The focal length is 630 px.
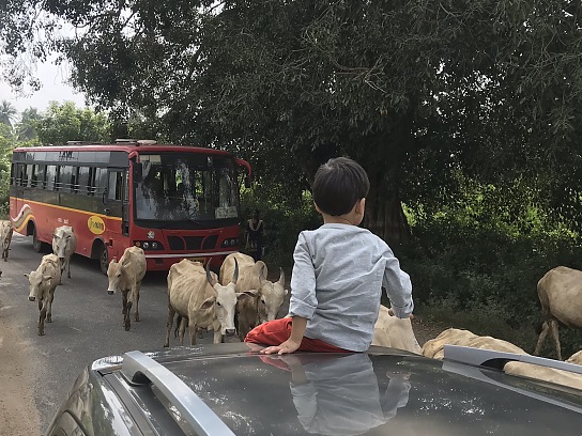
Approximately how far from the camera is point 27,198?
59.0ft

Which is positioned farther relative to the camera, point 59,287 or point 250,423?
point 59,287

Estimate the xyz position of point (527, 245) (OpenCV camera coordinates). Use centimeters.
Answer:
(466, 55, 1273)

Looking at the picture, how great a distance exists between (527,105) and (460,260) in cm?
386

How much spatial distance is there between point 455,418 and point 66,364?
665 centimetres

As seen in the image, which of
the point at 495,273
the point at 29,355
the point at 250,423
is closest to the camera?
the point at 250,423

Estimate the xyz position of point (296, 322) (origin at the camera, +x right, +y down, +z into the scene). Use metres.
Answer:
(0.02, 0.46, 2.74)

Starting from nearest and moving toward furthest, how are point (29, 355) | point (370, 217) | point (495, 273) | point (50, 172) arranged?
point (29, 355), point (495, 273), point (370, 217), point (50, 172)

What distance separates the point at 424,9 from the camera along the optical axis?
8945 mm

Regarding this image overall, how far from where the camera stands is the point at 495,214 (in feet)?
47.1

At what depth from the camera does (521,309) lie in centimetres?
1045

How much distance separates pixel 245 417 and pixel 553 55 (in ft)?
26.6

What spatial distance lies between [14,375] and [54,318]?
111 inches

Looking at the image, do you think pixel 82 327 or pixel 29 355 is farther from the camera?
pixel 82 327

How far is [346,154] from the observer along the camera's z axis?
12.2m

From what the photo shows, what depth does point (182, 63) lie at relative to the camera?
13.5m

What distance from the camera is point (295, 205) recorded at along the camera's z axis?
17.6m

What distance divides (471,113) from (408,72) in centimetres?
247

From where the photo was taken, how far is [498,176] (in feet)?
40.1

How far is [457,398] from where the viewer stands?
182 cm

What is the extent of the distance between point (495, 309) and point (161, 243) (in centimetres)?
647

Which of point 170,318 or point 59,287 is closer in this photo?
point 170,318

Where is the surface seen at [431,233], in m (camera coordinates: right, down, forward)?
(3.11, 0.36, 14.18)
